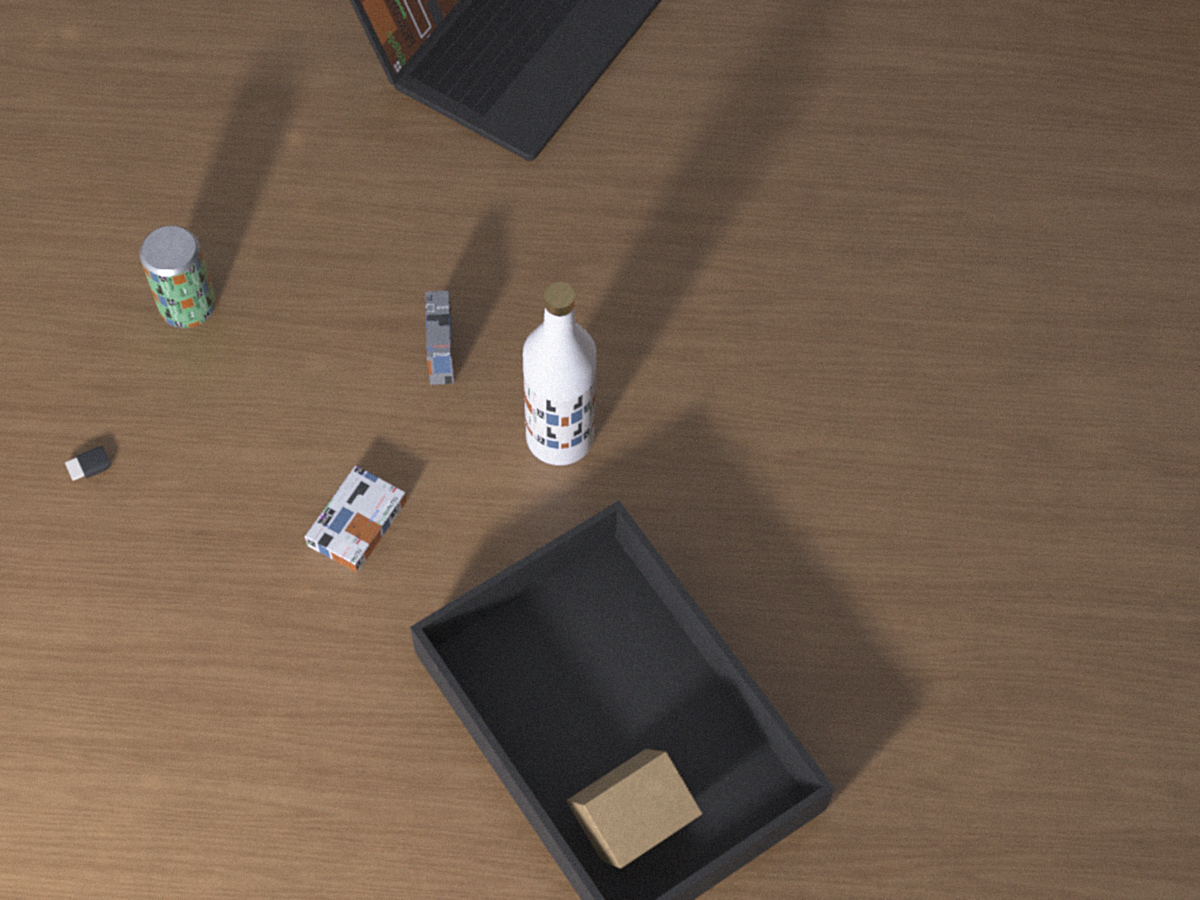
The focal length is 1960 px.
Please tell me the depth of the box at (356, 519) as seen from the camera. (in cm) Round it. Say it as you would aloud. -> two hundred twelve centimetres
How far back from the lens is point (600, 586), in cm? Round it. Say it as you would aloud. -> two hundred twelve centimetres
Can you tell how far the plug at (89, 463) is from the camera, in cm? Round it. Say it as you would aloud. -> two hundred sixteen centimetres
